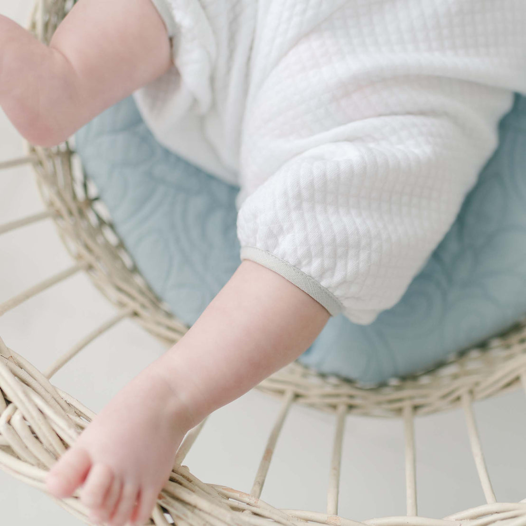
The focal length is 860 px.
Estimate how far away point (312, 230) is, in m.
0.508
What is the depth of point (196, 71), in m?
0.565
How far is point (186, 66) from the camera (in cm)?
56.4
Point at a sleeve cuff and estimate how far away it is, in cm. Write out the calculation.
Location: (294, 277)
Opposite edges: (242, 247), (342, 308)
Apparent size = sqrt((342 - 242)^2 + (308 - 247)^2) = 117 px
Physical size: about 7.0 cm
Depth = focal length * physical size / apparent size = 860 * 7.0 / 117 = 51.5 cm
